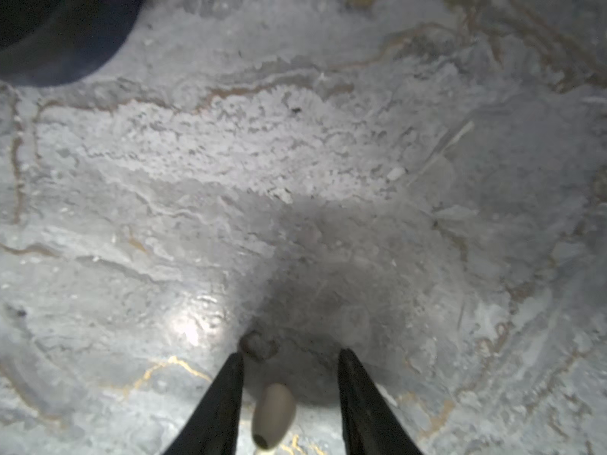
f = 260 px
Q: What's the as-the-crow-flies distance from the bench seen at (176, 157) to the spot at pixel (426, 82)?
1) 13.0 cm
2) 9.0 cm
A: 2
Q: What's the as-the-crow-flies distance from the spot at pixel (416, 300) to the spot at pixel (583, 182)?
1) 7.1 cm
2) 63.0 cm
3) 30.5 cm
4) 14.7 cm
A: 1
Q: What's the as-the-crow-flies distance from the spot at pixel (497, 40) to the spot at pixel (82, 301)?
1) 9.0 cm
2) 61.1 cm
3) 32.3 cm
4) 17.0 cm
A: 4
